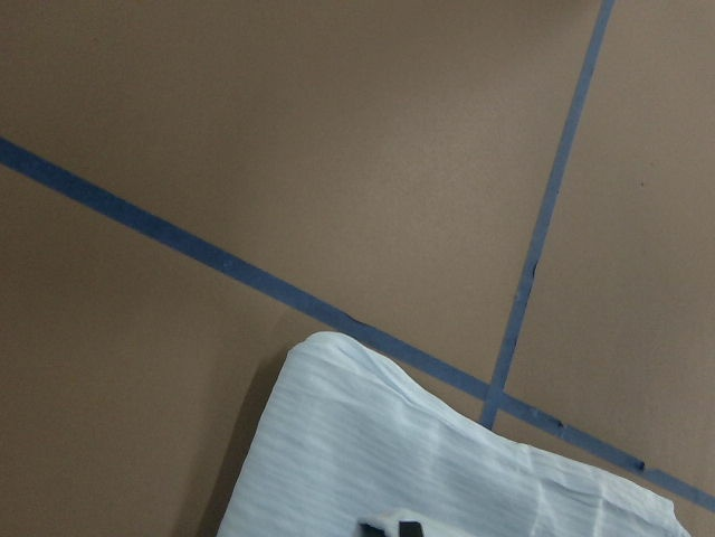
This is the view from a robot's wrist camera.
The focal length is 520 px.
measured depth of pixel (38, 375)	8 inches
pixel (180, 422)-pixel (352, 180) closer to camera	pixel (180, 422)
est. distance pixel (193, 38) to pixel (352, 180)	4 inches
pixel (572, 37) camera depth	14 inches
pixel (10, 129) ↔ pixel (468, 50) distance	10 inches
